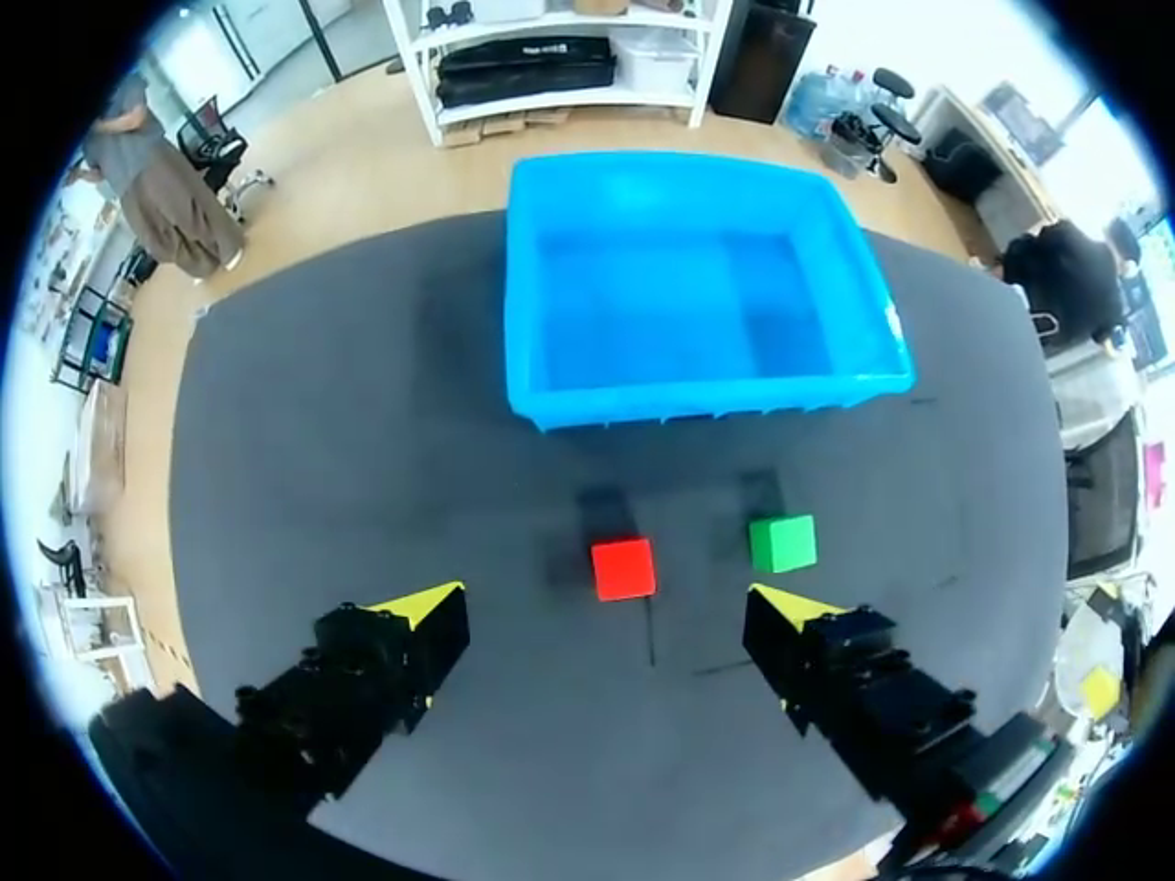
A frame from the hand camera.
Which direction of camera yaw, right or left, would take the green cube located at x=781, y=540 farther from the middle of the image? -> Left
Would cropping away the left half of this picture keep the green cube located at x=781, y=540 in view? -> Yes
